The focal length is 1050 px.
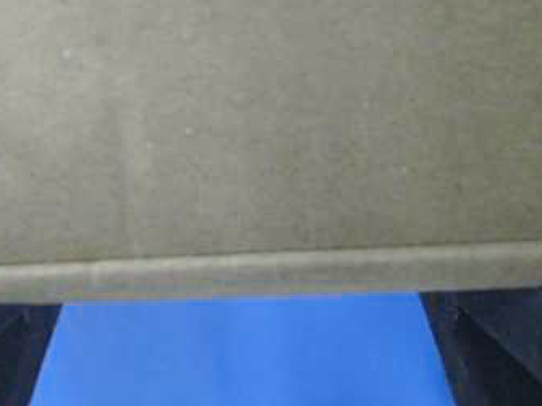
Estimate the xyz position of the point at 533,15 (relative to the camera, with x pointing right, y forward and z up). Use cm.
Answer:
(2.3, 9.3, 1.7)

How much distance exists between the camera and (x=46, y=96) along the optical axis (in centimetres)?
9.7

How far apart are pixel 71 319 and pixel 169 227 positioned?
0.244 metres

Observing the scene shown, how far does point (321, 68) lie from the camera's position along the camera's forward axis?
0.096 metres

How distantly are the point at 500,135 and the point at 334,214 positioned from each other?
1.7 cm

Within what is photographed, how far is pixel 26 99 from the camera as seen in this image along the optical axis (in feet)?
0.318

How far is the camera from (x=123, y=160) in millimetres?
100

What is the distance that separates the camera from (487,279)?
0.346ft

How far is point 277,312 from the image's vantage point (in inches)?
13.30

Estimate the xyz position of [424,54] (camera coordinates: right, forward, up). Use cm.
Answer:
(1.4, 9.5, 1.3)

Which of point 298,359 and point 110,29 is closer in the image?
point 110,29

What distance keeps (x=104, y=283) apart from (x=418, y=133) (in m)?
0.034

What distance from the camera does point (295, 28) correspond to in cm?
9.4

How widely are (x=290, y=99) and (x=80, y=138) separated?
0.020 meters

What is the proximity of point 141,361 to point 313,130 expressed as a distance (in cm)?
25.3

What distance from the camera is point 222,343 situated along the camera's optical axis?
1.112 ft

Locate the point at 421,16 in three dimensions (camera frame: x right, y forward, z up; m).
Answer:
(0.013, 0.093, 0.016)

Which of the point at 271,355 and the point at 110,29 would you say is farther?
the point at 271,355

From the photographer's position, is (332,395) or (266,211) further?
(332,395)

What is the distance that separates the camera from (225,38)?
9.4 centimetres

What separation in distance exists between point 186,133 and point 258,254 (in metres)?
0.015
